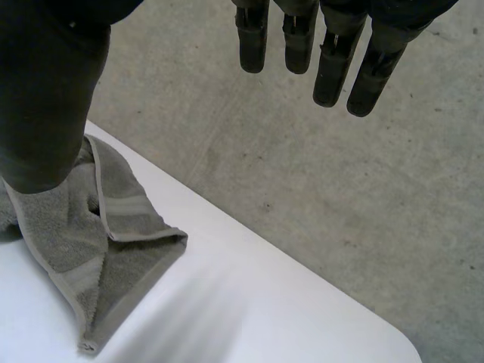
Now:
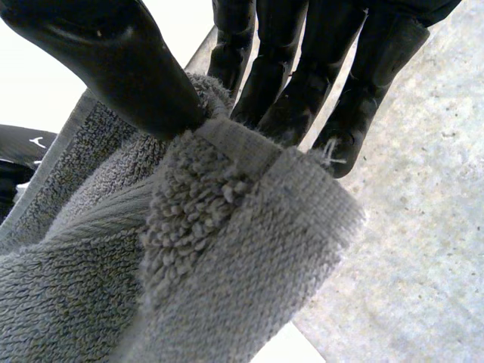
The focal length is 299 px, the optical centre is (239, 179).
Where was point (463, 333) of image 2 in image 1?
[405, 196]
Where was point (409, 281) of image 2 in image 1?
[355, 162]
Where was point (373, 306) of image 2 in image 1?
[326, 194]
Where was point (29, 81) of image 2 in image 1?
out of view
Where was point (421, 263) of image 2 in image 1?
[363, 141]
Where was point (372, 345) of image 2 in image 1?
[329, 230]
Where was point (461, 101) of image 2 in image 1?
out of view
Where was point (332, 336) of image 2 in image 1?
[292, 232]
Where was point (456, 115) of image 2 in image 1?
out of view
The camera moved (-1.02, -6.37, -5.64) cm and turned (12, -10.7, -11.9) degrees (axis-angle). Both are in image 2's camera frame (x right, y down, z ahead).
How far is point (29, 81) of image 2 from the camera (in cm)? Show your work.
Match in image 1: out of view, so can't triangulate
Depth: about 75.3 cm
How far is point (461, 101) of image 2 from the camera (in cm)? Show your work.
Match in image 1: out of view, so can't triangulate
Depth: about 63.6 cm
